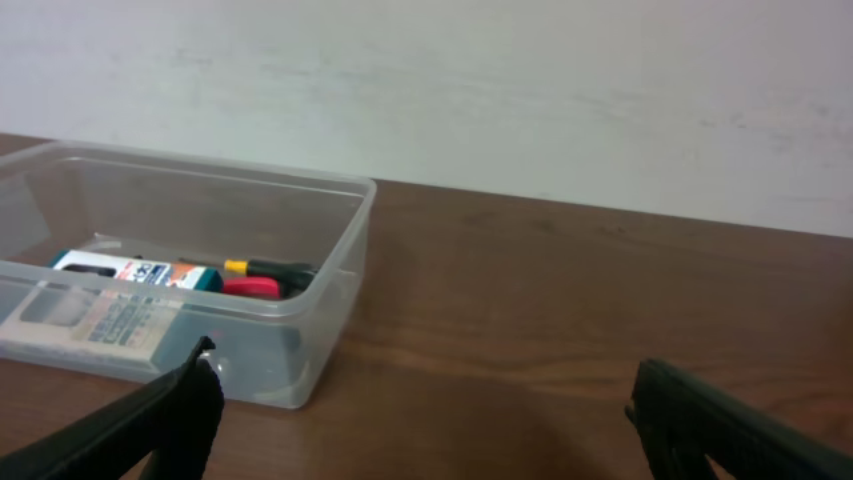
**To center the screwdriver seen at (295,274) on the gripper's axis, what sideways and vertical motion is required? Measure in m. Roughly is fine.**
0.11 metres left, 0.11 metres down

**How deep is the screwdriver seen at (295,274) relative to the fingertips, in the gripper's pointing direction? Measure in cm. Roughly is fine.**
Around 25 centimetres

